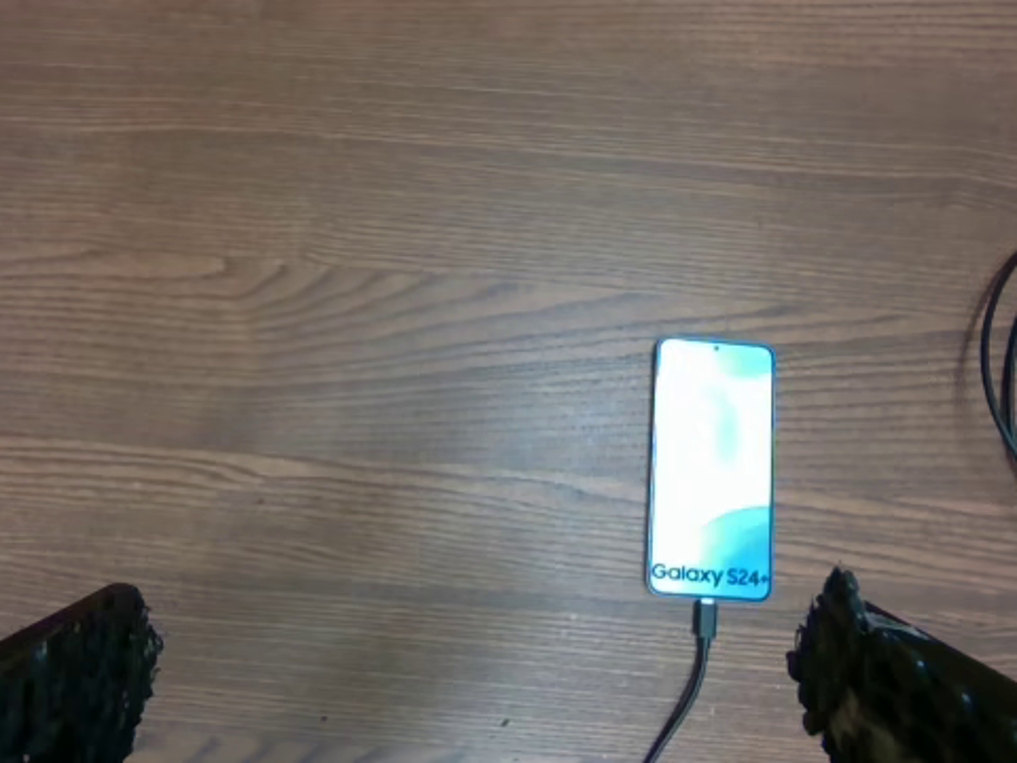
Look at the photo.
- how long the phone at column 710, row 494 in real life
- Approximately 15.8 cm.
